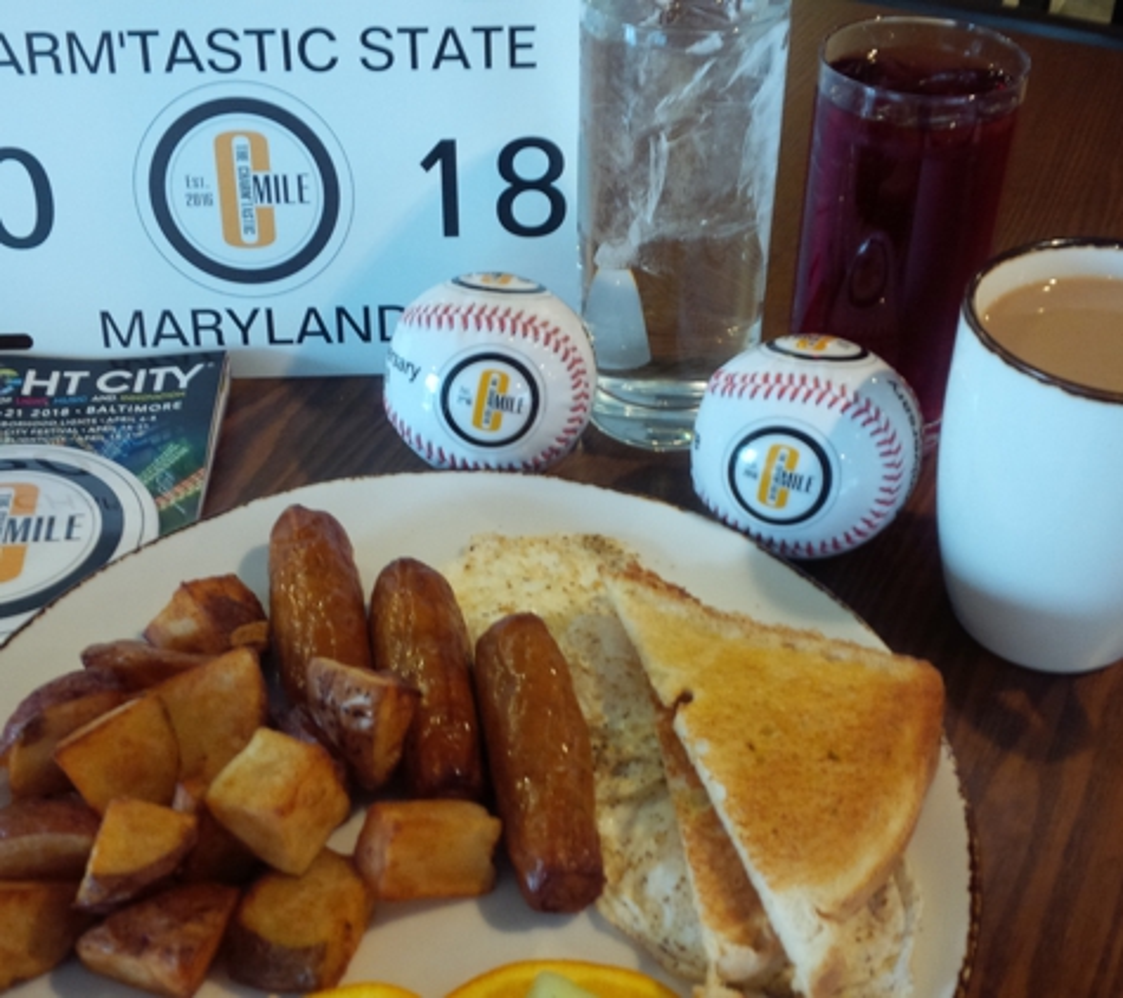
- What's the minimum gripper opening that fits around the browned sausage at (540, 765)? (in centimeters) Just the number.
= 2.9
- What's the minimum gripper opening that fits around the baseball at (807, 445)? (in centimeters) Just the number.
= 7.2
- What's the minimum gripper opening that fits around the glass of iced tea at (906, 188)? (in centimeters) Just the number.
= 6.5
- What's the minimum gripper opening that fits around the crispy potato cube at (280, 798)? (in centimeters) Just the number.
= 3.3
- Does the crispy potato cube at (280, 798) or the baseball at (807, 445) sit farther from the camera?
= baseball
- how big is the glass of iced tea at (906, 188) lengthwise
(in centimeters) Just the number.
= 14.7
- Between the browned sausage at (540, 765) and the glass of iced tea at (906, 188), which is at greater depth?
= glass of iced tea
